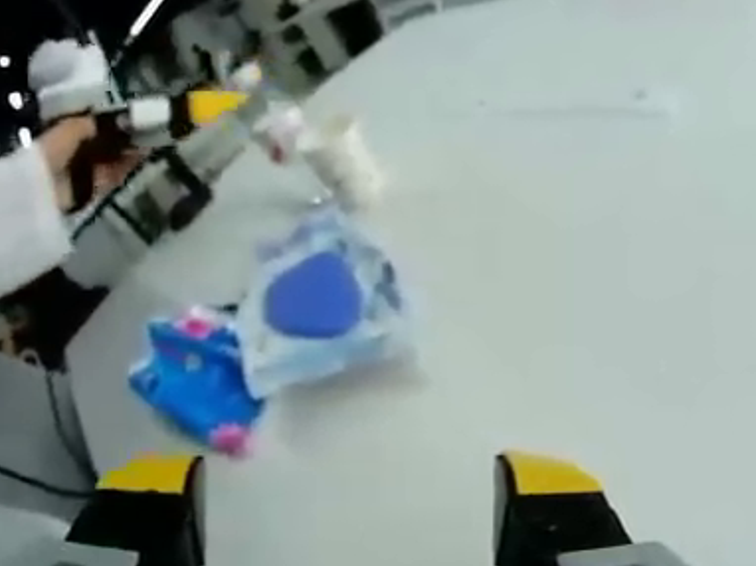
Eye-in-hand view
Can I get the width of the paper cup at (337, 153)? Round it. Use a full sentence. -> The width across the paper cup at (337, 153) works out to 2 inches.
How far is the paper cup at (337, 153) from me, looking through this camera? Round it. Use a full sentence. -> The camera sees the paper cup at (337, 153) at a depth of 15 inches.
